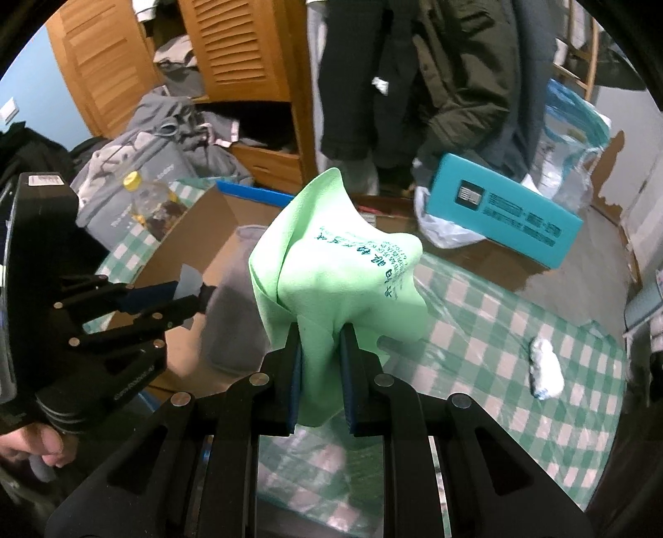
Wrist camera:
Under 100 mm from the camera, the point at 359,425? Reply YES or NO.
YES

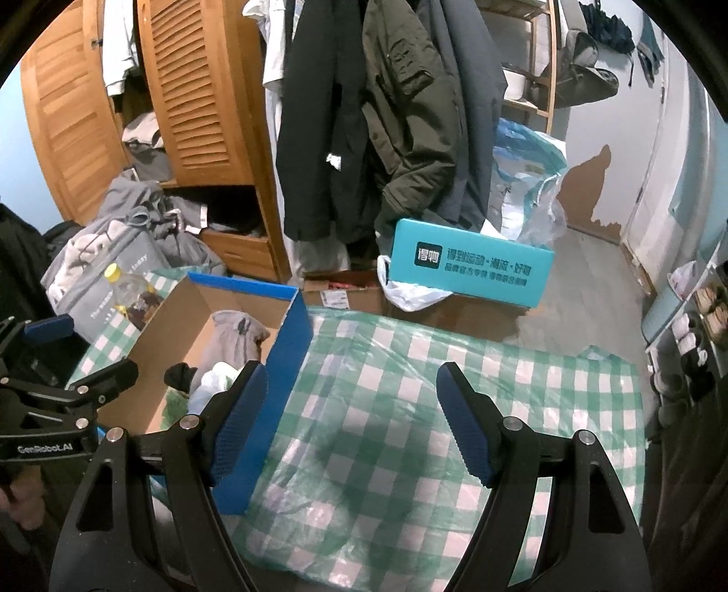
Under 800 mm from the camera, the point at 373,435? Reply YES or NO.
YES

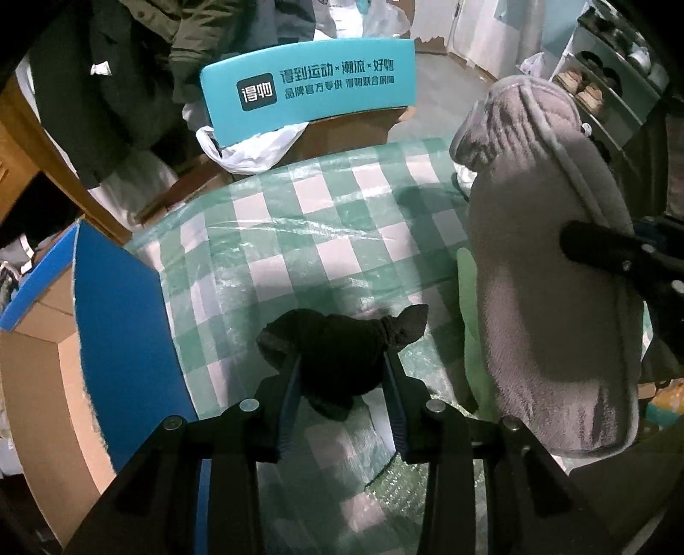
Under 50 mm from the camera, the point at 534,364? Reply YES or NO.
NO

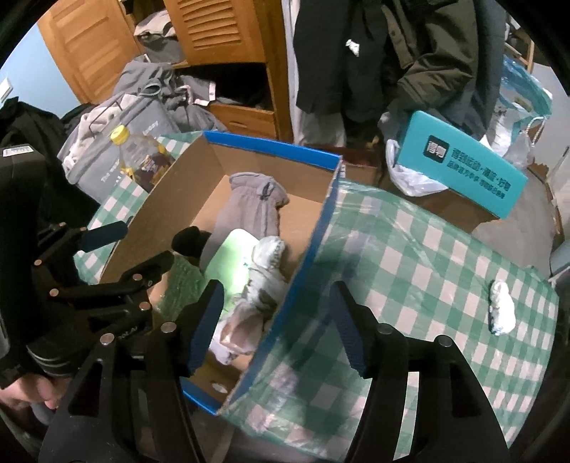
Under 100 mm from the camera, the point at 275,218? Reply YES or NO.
NO

